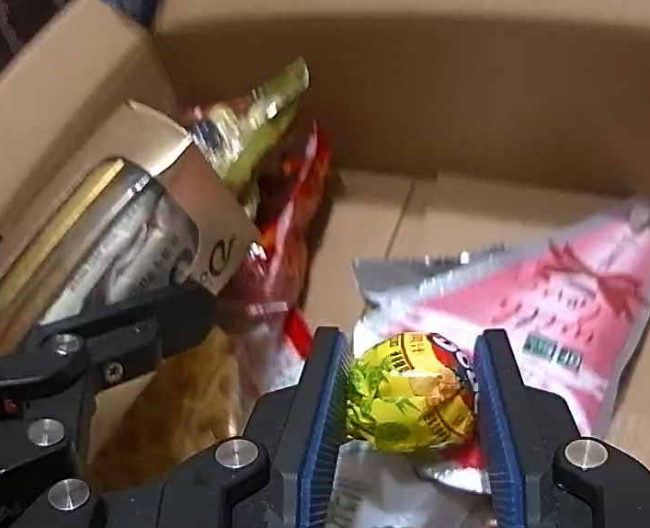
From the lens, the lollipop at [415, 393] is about 11cm away.
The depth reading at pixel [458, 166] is 23cm.
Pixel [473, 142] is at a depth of 22cm.
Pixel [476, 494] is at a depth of 13cm.
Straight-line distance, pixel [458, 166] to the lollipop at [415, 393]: 15cm.
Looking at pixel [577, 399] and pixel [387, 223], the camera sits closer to pixel [577, 399].
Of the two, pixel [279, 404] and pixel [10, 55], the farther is pixel [10, 55].
